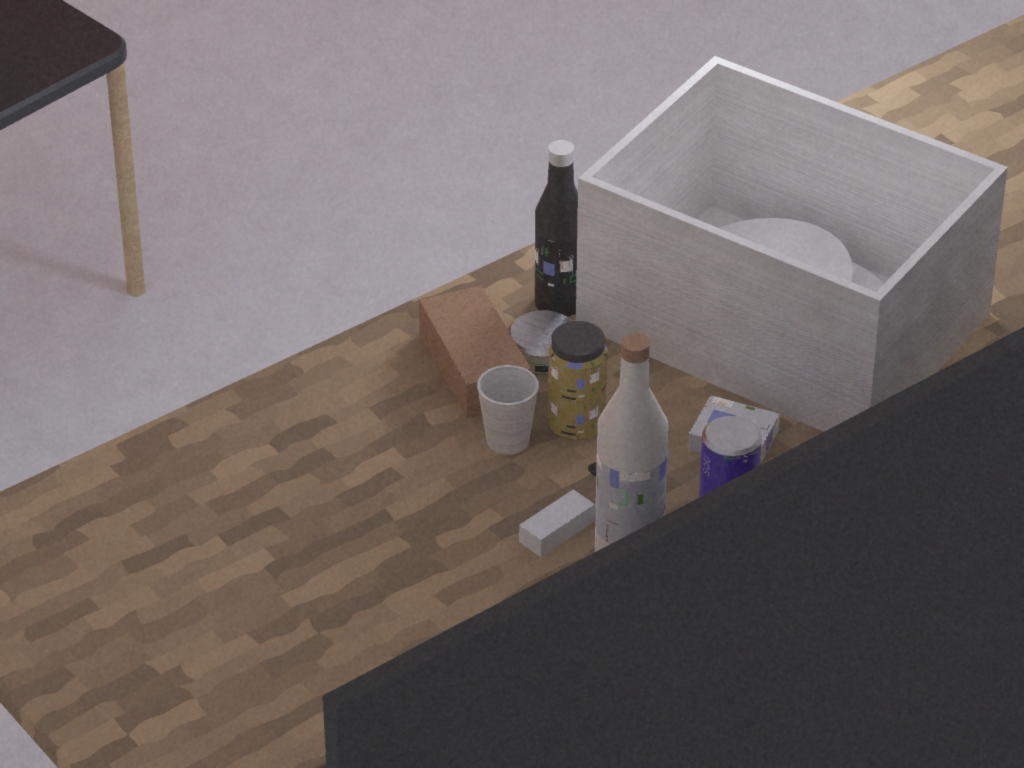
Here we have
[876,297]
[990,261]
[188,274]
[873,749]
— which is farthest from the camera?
[188,274]

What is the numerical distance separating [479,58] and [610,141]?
0.32 m

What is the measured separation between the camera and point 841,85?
554.0 cm

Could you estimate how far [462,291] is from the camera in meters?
3.92

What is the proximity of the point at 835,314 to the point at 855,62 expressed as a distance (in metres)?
1.97

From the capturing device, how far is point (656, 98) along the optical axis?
551.1cm

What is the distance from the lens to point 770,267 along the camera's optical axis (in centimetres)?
371.4

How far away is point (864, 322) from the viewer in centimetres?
367.5

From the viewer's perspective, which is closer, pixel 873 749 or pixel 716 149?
pixel 873 749

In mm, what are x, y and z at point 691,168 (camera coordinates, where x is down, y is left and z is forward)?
(-264, -220, 4043)

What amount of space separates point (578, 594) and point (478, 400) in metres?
0.96

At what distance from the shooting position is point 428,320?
389.1cm

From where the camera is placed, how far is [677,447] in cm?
378.9

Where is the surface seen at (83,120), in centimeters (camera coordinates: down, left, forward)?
(-43.7, 71.0, 546.3)

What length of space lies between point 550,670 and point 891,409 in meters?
0.41

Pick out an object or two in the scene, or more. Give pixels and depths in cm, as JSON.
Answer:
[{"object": "jar", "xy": [577, 379], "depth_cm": 373.1}]

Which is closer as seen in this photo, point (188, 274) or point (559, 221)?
point (559, 221)

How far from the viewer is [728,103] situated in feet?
13.19
